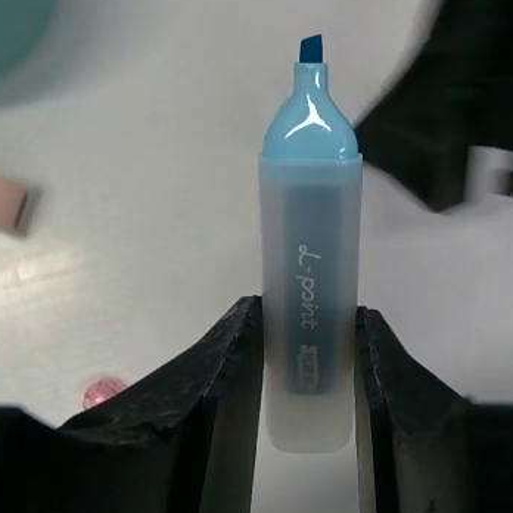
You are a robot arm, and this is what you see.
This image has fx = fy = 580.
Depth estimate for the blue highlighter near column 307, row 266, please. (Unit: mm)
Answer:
Depth: 133 millimeters.
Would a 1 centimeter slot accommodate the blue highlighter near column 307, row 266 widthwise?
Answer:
nope
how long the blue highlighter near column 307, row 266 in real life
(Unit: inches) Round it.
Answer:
Best guess, 4 inches.
